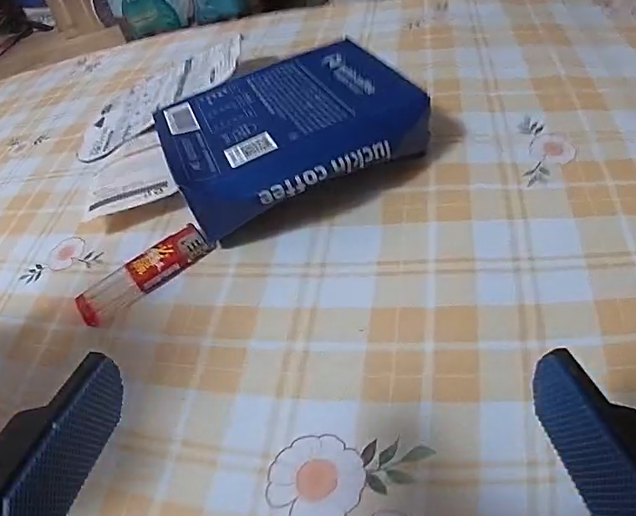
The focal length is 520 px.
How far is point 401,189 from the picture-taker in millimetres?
292

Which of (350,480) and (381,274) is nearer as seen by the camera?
(350,480)

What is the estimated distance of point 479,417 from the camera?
0.19m

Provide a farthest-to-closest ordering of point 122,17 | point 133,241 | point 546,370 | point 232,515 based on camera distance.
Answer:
1. point 122,17
2. point 133,241
3. point 232,515
4. point 546,370

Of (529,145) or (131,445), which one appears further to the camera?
(529,145)

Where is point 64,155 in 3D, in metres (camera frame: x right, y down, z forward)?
(-0.228, -0.088, 0.417)

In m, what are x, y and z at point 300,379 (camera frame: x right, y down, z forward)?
(-0.008, 0.054, 0.223)

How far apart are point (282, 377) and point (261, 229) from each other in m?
0.10

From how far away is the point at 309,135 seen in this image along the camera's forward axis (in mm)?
274

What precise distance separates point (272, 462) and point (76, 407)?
4.84 inches

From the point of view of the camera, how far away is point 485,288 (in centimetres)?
23.4

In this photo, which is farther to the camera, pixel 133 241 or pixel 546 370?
pixel 133 241

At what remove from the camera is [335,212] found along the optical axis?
0.29 m

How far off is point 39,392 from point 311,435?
153mm

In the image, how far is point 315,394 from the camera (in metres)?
0.22

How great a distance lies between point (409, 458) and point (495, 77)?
288mm

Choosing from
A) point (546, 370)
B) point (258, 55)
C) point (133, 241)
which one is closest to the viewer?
point (546, 370)

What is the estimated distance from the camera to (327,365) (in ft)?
0.74

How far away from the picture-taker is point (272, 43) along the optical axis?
0.48m

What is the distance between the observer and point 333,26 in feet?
1.57

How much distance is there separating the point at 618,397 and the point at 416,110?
0.600ft

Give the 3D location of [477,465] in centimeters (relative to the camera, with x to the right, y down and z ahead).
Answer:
(6.0, 8.0, 17.9)

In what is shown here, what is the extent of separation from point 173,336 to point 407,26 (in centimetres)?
35.9
